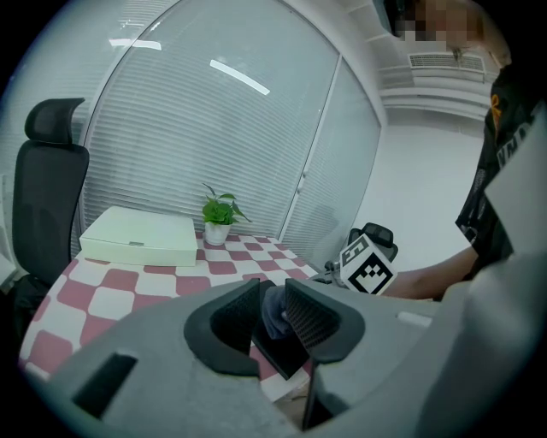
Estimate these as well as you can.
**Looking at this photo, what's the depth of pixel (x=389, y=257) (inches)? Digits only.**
39.5

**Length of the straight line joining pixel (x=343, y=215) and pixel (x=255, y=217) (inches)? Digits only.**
39.5

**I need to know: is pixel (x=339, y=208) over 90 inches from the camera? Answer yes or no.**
no

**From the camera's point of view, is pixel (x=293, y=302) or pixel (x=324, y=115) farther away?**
pixel (x=324, y=115)

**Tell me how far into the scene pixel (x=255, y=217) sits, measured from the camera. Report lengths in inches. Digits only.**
28.3

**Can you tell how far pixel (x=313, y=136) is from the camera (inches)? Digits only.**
29.2

